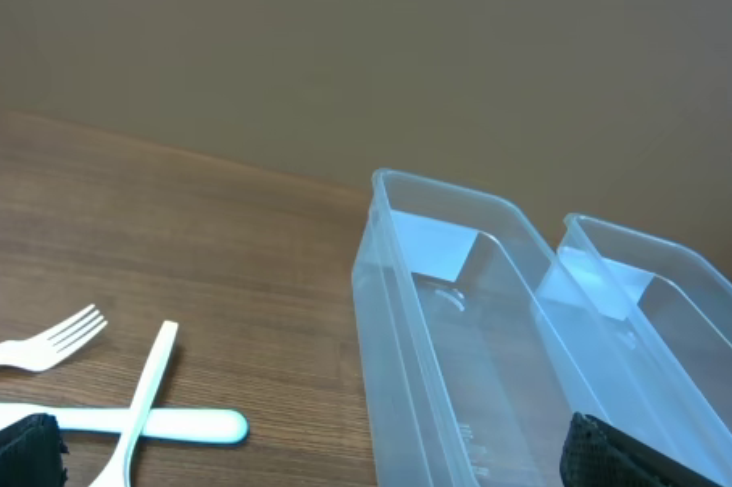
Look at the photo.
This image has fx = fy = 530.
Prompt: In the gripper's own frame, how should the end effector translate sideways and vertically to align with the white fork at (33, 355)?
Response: Left by 16.3 cm and down by 11.2 cm

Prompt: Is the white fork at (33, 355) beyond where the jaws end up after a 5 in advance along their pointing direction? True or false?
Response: True

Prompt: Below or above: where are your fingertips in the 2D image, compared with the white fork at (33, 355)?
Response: Below

